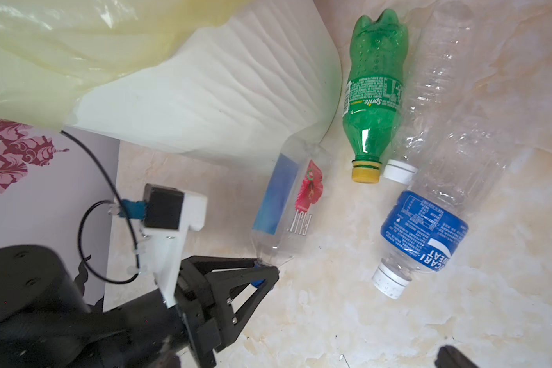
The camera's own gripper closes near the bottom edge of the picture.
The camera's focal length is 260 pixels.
Question: From where the fingers are now, what move reaches the green bottle at 376,91? Give all three directions. [inches] Round it. Use a full sentence.
Answer: I can touch the green bottle at 376,91 with my fingertips by moving 3 inches to the right, 3 inches up and 9 inches forward.

Question: How far is the blue-labelled bottle at 423,233 from my fingertips (inches)? Round it. Use a full sentence.
Answer: The blue-labelled bottle at 423,233 lies roughly 6 inches from the fingertips.

